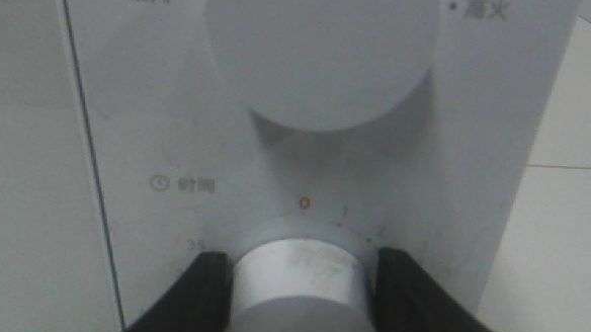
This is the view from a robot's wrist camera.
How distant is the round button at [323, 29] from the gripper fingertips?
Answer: 2.6 inches
